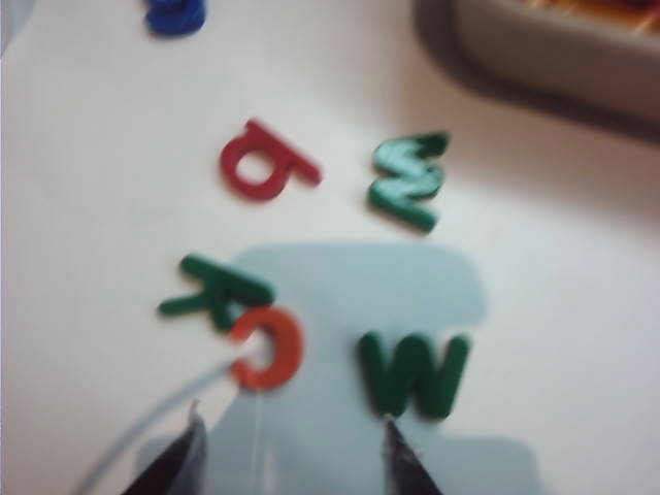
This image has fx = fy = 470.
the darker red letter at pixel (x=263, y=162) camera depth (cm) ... 16
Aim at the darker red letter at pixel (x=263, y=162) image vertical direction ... up
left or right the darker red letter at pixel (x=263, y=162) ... left
